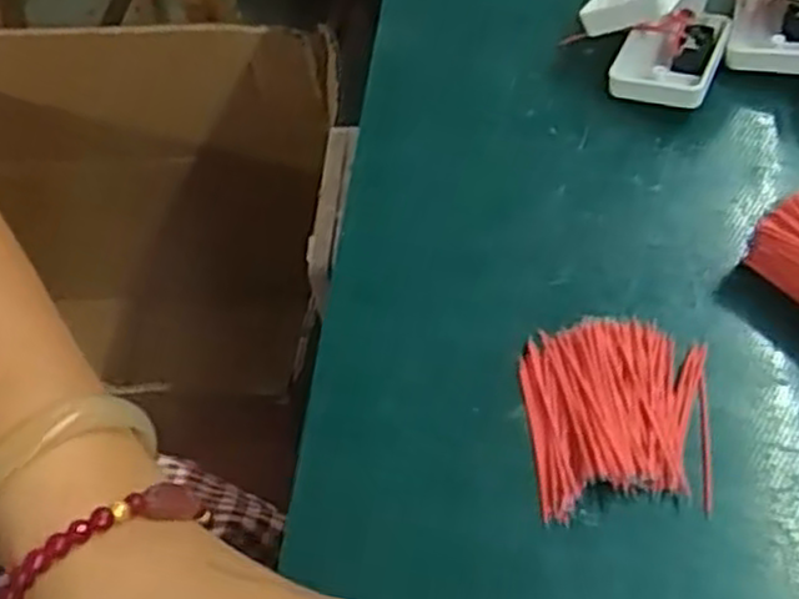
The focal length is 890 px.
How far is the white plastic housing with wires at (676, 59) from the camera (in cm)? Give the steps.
Endpoints: (613, 60), (721, 59)
Actual size ≈ 4.4 cm
Size in the image = √((721 − 613)² + (60 − 59)²) = 108 px
Distance = focal length × actual size / size in the image = 890 × 4.4 / 108 = 36.3 cm
